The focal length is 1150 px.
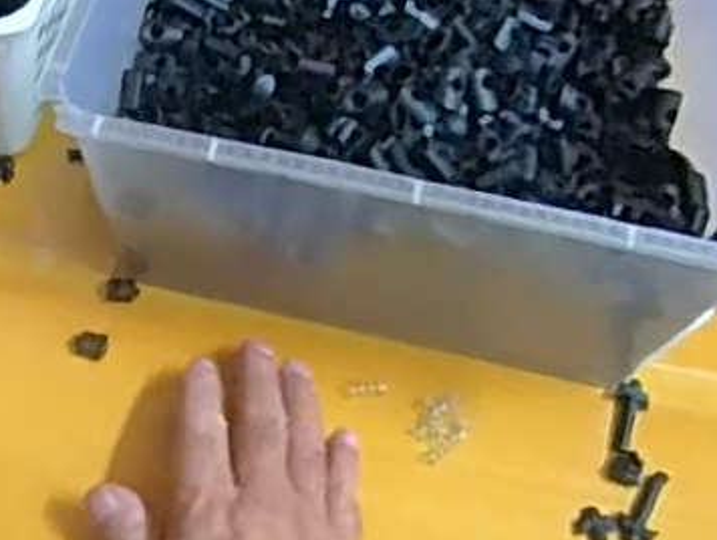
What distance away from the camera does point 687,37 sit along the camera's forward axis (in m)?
0.620

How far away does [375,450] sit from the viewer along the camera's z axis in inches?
20.82

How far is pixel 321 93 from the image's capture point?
51.5 centimetres

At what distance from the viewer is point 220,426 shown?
474 millimetres

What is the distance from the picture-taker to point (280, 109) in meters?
0.508

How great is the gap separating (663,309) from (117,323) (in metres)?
0.255

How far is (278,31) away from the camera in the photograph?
563 millimetres

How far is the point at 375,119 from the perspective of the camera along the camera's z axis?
50.2 cm

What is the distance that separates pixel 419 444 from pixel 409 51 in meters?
0.177

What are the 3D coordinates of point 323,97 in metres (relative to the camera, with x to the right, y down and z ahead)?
(-0.016, -0.077, 0.513)

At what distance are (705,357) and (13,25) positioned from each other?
356 mm

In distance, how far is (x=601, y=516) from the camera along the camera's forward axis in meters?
0.527

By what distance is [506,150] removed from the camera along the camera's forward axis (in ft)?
1.637

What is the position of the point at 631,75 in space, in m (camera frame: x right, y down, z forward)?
(0.136, -0.100, 0.613)

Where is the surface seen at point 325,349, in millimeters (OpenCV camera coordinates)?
(-17, 37, 551)

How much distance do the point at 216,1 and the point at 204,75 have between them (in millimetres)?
45
